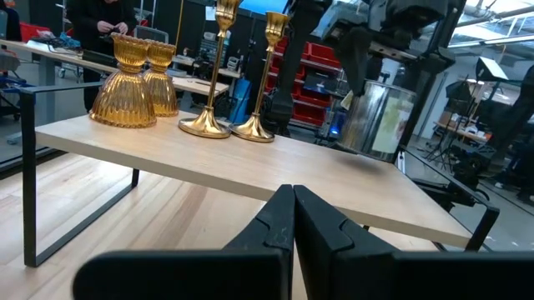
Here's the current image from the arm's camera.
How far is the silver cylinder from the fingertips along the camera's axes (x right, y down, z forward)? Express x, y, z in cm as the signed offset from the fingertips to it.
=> [12.9, -7.3, 22.7]
